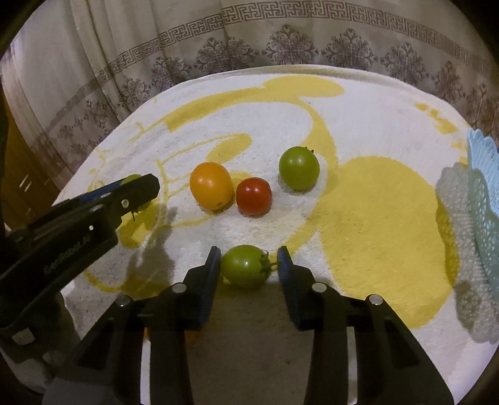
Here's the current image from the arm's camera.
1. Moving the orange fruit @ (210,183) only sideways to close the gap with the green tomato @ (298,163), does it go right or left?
Right.
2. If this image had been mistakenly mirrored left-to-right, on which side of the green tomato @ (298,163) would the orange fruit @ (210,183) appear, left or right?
Right.
